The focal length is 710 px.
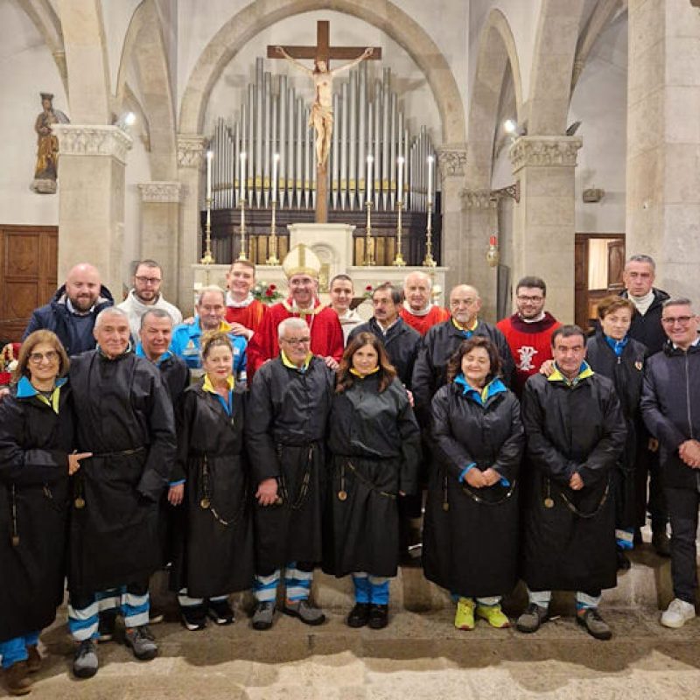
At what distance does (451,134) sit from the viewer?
44.5ft

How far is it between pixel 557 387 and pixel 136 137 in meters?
12.7

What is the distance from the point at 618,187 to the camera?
13.5m

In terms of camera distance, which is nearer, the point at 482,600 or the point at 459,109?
the point at 482,600

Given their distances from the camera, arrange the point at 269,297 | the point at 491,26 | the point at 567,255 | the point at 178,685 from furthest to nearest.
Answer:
1. the point at 491,26
2. the point at 567,255
3. the point at 269,297
4. the point at 178,685

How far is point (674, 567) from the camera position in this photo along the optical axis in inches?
142

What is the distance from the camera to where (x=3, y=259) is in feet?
43.3

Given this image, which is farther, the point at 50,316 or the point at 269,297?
the point at 269,297

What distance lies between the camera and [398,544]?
3535 mm

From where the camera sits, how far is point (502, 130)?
13.8m

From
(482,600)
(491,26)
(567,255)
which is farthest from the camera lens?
(491,26)

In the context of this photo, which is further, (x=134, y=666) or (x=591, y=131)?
(x=591, y=131)

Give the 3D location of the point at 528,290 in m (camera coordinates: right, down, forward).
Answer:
(1.02, -0.34, 4.06)

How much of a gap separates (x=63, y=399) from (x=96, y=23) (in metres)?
7.15

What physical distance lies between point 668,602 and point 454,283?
1024 centimetres

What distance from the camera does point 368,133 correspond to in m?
13.6

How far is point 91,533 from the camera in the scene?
312cm

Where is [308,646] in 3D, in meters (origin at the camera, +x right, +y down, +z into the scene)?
(-0.20, 1.39, 3.35)

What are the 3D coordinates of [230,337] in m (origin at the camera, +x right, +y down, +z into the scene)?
(-0.65, -0.07, 3.88)

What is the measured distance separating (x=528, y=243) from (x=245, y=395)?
22.9 ft

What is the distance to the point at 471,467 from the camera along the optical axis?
3.36 metres

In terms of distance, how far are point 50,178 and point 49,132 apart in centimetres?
81

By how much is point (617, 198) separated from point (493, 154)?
249cm
